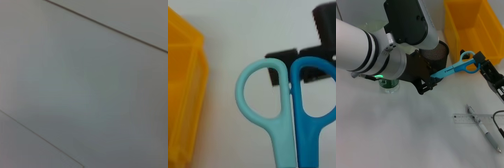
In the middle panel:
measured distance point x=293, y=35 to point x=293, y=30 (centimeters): 0.8
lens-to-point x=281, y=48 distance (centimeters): 46.5
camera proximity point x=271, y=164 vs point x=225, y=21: point x=271, y=164
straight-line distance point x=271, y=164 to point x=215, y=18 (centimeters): 21.4
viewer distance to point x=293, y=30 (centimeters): 47.9
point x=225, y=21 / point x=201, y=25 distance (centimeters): 3.1
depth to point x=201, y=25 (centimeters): 51.3
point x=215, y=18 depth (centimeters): 51.7
